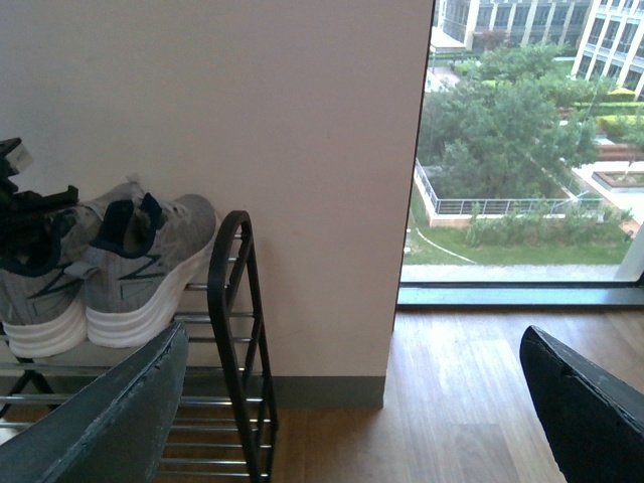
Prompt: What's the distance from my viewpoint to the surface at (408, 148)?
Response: 571mm

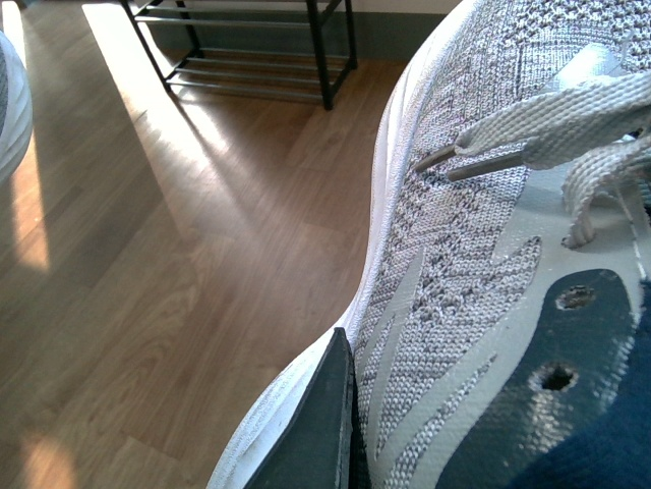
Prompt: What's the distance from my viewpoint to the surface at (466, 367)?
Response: 67mm

